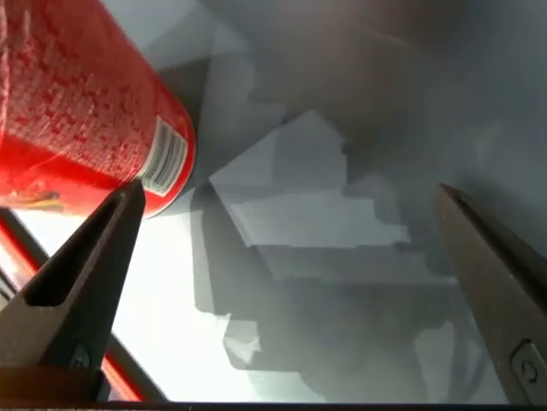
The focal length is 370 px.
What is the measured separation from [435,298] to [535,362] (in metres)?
0.105

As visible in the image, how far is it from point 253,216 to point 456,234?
0.318 feet

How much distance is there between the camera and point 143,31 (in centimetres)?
19.4

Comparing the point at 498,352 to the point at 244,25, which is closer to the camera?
the point at 498,352

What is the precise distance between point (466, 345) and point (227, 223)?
0.125m

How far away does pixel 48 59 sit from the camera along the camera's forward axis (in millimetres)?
77

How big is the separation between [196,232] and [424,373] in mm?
124

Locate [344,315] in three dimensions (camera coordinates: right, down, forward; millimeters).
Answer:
(33, 51, 175)

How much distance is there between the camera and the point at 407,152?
187 millimetres

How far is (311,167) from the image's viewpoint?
0.186 meters

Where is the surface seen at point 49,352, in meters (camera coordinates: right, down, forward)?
(-0.039, 0.026, 0.064)

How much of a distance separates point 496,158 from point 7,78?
199mm

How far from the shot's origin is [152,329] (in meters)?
0.174

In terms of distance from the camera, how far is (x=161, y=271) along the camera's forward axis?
0.583 ft

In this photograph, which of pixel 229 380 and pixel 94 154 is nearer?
pixel 94 154

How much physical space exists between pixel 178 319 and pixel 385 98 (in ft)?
0.489

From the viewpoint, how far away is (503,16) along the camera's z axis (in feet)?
0.649

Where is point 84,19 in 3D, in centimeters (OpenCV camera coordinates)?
(-4.4, -4.4, 8.6)

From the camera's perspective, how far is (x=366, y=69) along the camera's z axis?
19.3 centimetres

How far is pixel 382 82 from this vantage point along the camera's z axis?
0.631 feet
